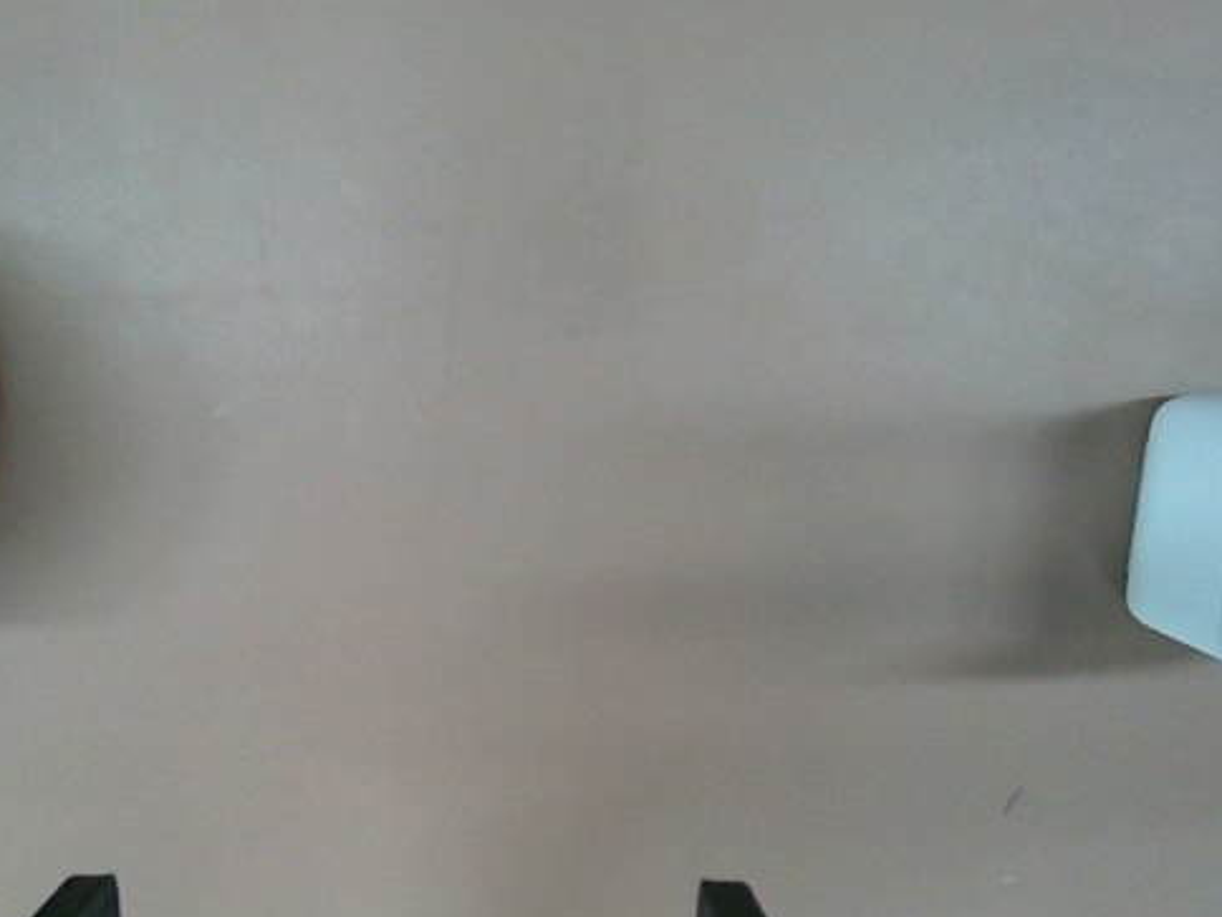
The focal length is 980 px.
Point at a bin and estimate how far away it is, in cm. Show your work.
Location: (1208, 529)
Edges: (1198, 397), (1198, 650)
Apparent size = 650 − 397 = 253 px
True size ≈ 14.2 cm
Depth = focal length × true size ÷ apparent size = 980 × 14.2 ÷ 253 = 55.0 cm
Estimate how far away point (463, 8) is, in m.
0.534
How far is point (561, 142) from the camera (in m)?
0.550
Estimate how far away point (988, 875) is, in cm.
65.7
